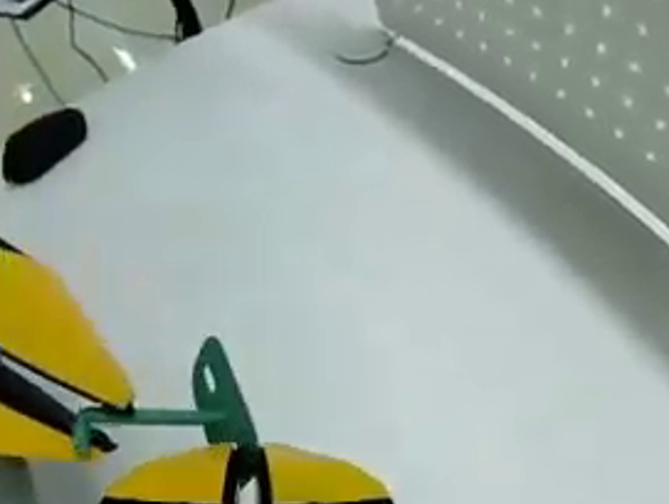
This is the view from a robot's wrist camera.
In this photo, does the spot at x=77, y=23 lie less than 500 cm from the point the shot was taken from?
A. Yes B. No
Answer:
A. Yes
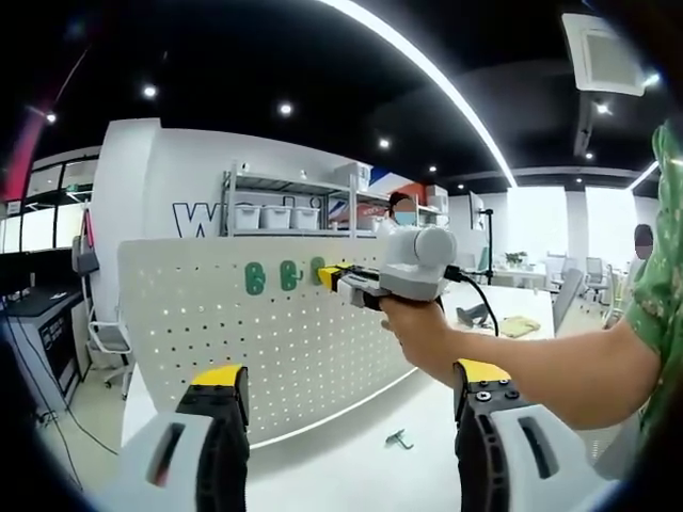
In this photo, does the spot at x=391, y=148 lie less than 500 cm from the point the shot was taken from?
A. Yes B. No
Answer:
A. Yes
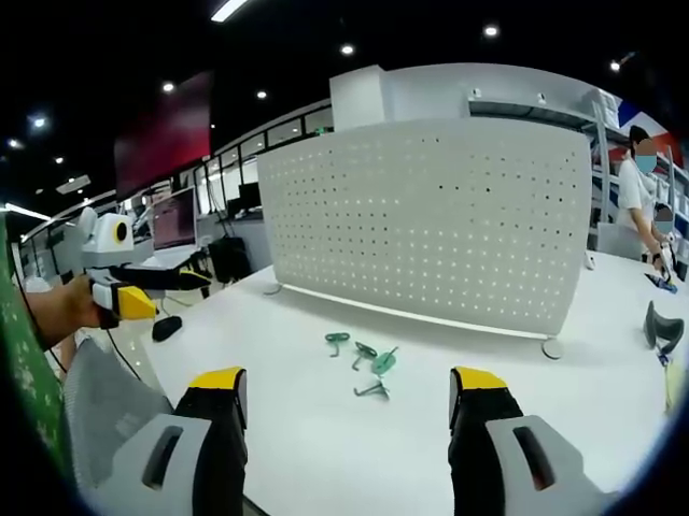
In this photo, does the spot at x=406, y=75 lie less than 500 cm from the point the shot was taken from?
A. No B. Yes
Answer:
B. Yes
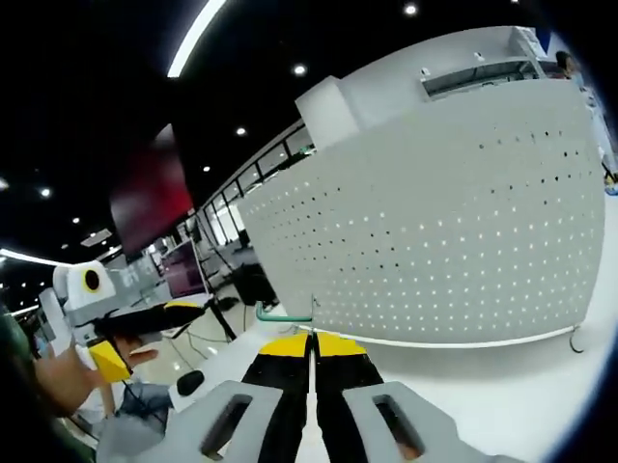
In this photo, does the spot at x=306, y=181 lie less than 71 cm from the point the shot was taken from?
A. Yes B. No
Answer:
A. Yes
